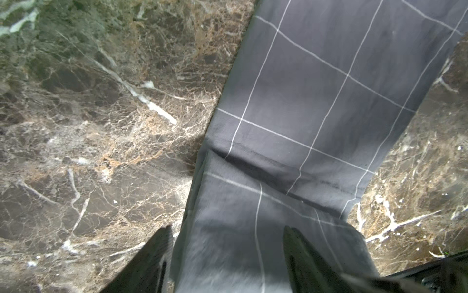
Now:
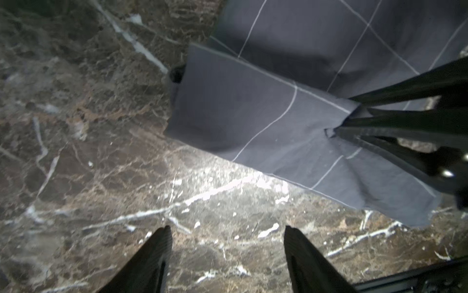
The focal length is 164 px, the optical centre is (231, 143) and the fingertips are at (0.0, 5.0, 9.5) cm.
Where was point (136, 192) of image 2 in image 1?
[154, 221]
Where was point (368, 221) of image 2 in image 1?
[362, 228]
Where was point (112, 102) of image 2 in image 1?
[131, 151]
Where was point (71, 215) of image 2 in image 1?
[100, 245]
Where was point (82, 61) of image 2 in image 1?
[106, 121]
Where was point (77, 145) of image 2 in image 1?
[104, 188]
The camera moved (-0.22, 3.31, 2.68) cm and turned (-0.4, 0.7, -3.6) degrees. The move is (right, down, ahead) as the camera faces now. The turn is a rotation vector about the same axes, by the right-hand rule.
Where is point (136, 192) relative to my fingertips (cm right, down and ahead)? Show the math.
Same point in image 1: (154, 221)
Lens distortion: small, but non-square pixels can throw off triangulation
Depth: about 16.8 cm
Right of the camera: about -9.7 cm
Down from the camera: about 4.7 cm
From the fingertips = (right, down, depth) - fingertips = (-9.7, 4.7, 16.8) - (0.0, 5.0, 9.5) = (-9.7, -0.3, 7.3) cm
Would closing now pinch that exact spot? no
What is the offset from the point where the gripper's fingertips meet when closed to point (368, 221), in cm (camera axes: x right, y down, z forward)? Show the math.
Same point in image 1: (362, 228)
Lens distortion: small
With the camera's turn undone = (362, 228) rotated by (0.4, -0.7, 3.6) degrees = (353, 234)
Disparity in x = 353 - 368 = -15 px
Pixels from centre = 353 - 231 = 122 px
Depth = (focal length * move right - pixels from centre * move ahead) / disparity = (164 * (-0.22) - 122 * 2.68) / (-15) = (-36.08 - 326.96) / (-15) = -363.04 / (-15) = 24.2 cm
Right of the camera: about 20.3 cm
Down from the camera: about 10.8 cm
From the fingertips = (right, down, depth) - fingertips = (20.3, 10.8, 24.2) - (0.0, 5.0, 9.5) = (20.3, 5.8, 14.7) cm
Would closing now pinch that exact spot? no
